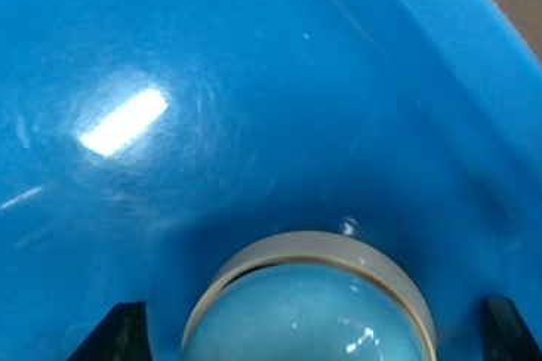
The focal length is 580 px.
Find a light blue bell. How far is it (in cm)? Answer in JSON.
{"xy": [305, 338], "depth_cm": 12.0}
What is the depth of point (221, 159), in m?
0.147
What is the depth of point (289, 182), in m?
0.147
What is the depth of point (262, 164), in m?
0.147
